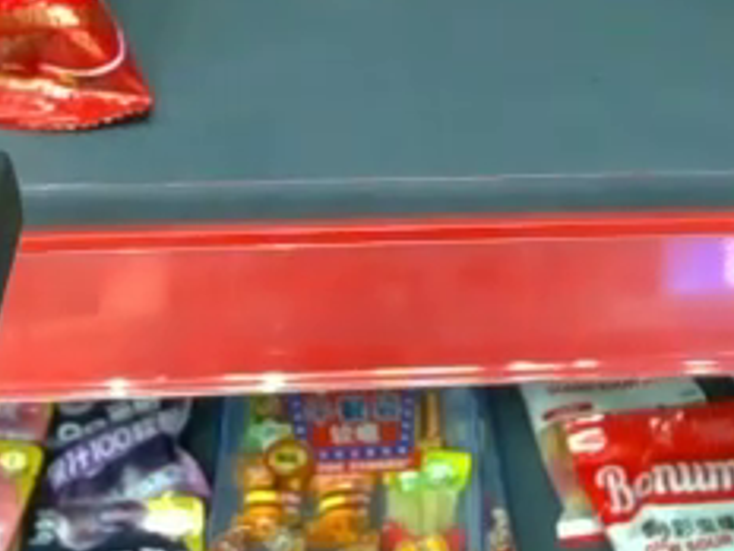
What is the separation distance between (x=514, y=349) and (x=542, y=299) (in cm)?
1.5

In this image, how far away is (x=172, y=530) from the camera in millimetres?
601

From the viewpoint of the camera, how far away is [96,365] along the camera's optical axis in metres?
0.242

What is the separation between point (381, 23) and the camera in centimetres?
29.8

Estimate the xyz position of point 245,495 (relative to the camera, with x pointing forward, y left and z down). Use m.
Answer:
(0.613, 0.071, 0.129)

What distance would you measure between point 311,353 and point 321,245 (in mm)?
28

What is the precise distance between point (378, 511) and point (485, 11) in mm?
376

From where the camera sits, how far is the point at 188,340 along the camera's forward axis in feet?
0.787

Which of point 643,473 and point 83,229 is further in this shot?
point 643,473

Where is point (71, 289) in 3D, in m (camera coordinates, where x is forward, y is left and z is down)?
(0.233, 0.067, 0.003)

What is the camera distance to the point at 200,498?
61.3cm

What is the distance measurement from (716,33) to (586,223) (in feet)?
0.329

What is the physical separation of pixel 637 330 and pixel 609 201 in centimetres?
3.2

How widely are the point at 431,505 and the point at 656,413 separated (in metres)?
0.159

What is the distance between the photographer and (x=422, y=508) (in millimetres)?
611

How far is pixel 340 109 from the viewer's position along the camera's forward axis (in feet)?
0.891

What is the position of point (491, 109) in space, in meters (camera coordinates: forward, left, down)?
(0.271, -0.033, -0.044)

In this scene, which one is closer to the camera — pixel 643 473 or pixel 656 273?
pixel 656 273

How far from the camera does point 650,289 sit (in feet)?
0.782

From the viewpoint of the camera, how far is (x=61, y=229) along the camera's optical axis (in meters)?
0.237
